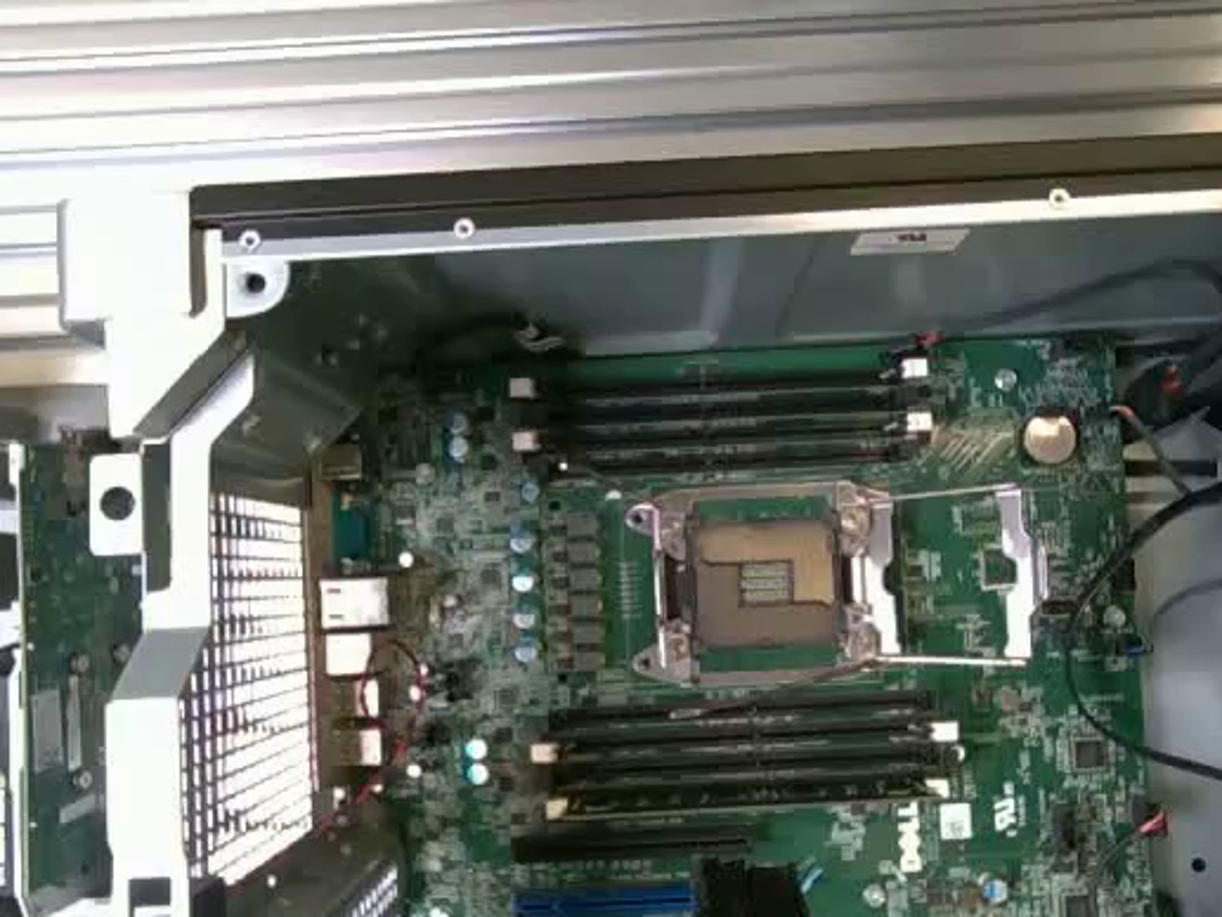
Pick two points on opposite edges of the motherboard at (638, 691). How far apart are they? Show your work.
Physical size ≈ 27.6 cm
Opposite edges: (328, 700), (1062, 680)
Apparent size = √((1062 - 328)² + (700 - 680)²) = 734 px
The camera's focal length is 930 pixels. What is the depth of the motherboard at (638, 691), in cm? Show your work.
Distance from the camera = focal length · physical size / apparent size = 930 · 27.6 / 734 = 35.0 cm
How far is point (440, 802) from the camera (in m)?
0.356
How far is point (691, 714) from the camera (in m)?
0.355
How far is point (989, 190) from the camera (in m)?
0.213
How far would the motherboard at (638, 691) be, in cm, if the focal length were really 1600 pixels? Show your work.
Distance from the camera = focal length · physical size / apparent size = 1600 · 27.6 / 734 = 60.2 cm
